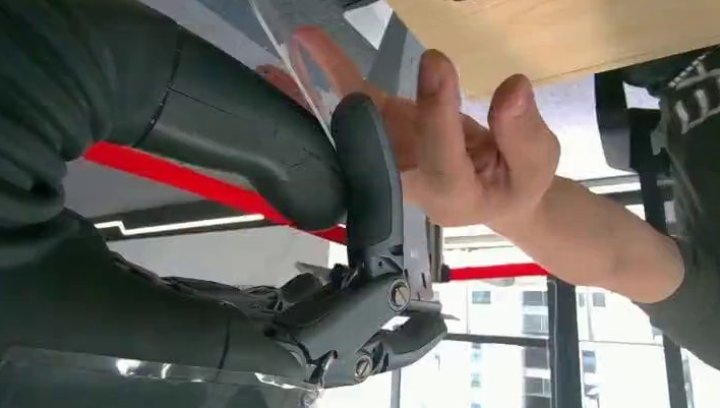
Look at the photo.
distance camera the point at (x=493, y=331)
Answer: approximately 3.54 metres
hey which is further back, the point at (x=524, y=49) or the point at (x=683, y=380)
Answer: the point at (x=683, y=380)
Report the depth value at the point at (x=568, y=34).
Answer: approximately 0.46 metres
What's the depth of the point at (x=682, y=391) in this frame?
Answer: approximately 2.71 metres
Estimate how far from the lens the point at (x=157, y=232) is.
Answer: approximately 4.61 metres
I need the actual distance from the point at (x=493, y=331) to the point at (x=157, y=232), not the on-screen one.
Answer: approximately 3.45 metres
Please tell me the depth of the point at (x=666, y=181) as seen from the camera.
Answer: approximately 0.97 metres
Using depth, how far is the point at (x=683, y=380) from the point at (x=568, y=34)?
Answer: approximately 3.20 metres
